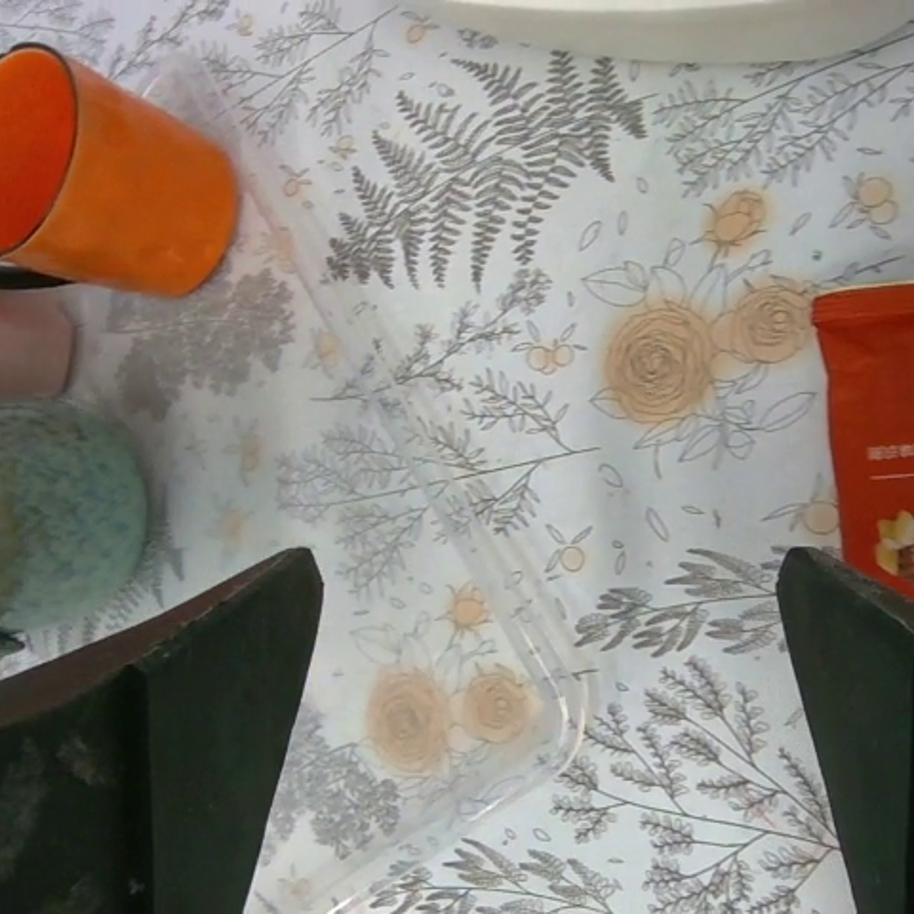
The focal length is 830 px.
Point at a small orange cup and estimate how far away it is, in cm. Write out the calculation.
Location: (88, 185)
Opposite edges: (87, 281), (97, 76)
Span in pixels = √((97 - 87)² + (281 - 76)²) = 205 px
True span ≈ 8.4 cm
Depth = focal length × true span / span in pixels = 830 × 8.4 / 205 = 34.0 cm
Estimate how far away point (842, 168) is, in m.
0.271
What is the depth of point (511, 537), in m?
0.315
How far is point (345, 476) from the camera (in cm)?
35.2
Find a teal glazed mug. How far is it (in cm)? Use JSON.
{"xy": [37, 467], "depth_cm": 33.8}
